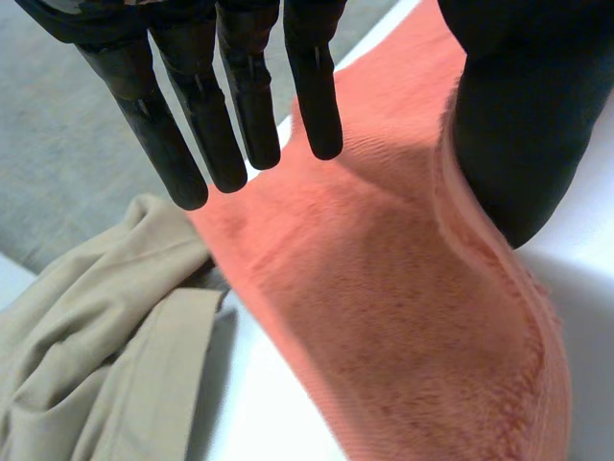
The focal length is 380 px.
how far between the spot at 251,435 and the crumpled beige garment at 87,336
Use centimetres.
10.2cm
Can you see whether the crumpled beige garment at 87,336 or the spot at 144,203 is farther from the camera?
the spot at 144,203
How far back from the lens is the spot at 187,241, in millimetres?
311mm
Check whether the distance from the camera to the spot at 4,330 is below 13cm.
no
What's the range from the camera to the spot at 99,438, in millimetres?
178mm
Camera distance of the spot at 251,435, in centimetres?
18.2cm
